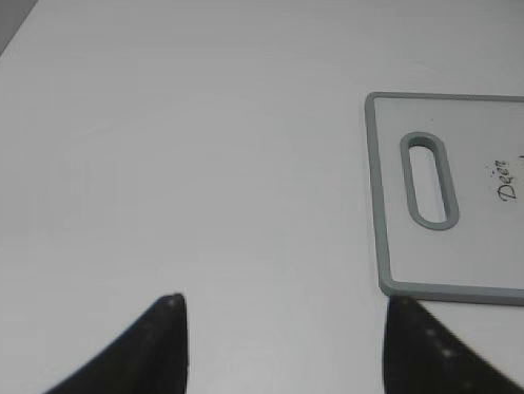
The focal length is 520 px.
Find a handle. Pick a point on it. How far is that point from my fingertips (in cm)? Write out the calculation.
Where the fingertips would meet: at (285, 335), depth ~ 12.0 cm
Handle: at (424, 139), depth ~ 47.8 cm
Ahead = object depth - fingertip depth = 47.8 - 12.0 = 35.8 cm
Right of the fingertips ~ 13.4 cm
Down from the fingertips ~ -8.3 cm
Distance = sqrt(ahead**2 + right**2 + down**2) = sqrt(35.8**2 + 13.4**2 + (-8.3)**2) = 39.1 cm
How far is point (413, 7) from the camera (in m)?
0.630
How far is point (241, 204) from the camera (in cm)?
43.5
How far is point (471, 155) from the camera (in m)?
0.463
